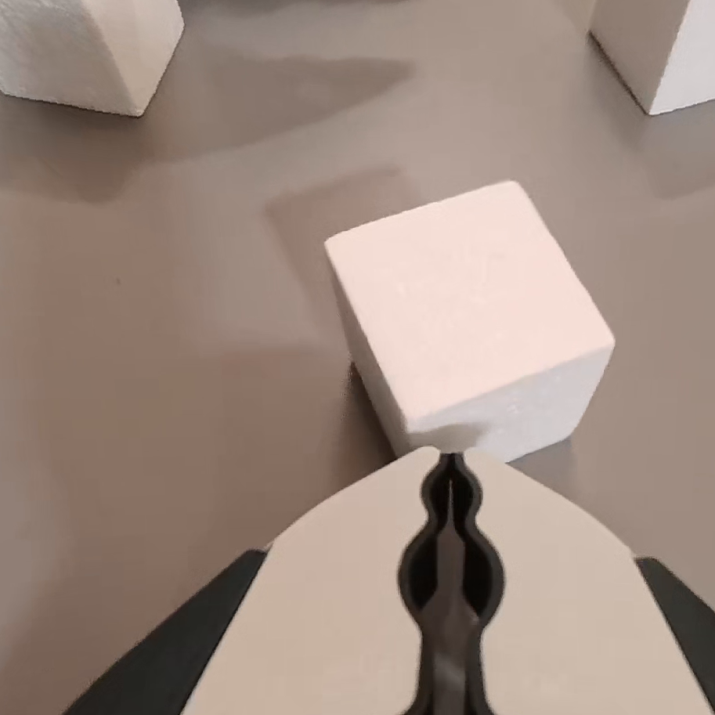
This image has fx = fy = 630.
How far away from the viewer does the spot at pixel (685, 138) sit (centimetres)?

22.9 centimetres

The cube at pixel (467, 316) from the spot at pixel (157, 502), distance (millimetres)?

98 millimetres

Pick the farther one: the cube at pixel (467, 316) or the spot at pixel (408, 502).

the cube at pixel (467, 316)

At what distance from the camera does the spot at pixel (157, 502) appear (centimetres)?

17.4 centimetres

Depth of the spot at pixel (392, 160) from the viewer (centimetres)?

23.3 centimetres

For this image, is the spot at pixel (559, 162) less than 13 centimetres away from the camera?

no

